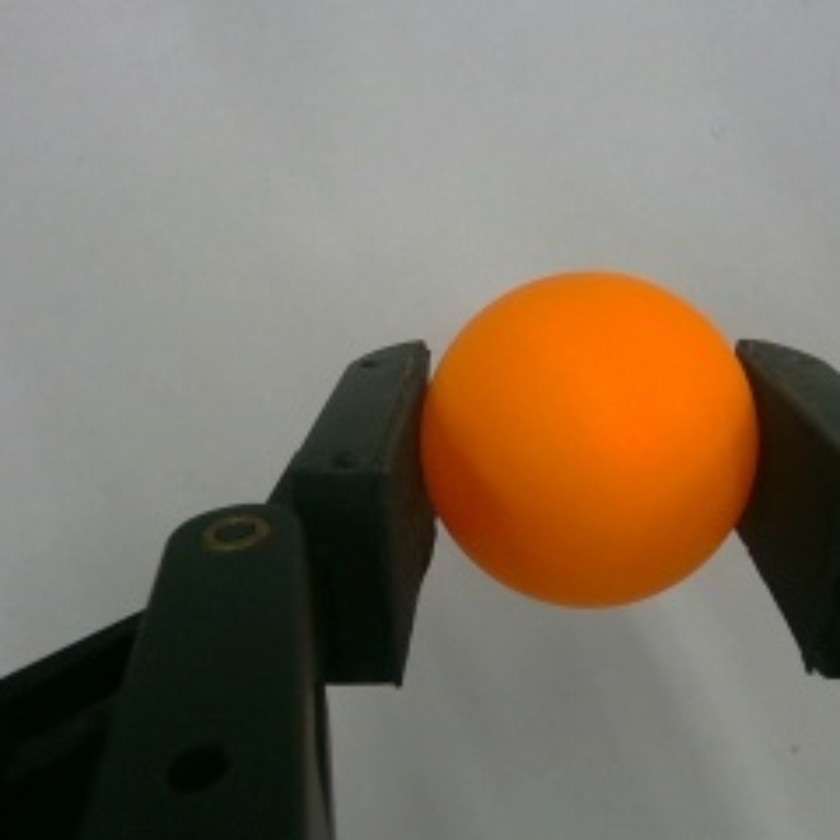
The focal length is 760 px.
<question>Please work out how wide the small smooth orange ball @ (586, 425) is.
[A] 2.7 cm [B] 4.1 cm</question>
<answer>[B] 4.1 cm</answer>
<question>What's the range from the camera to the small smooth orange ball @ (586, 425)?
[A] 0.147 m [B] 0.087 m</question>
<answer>[B] 0.087 m</answer>
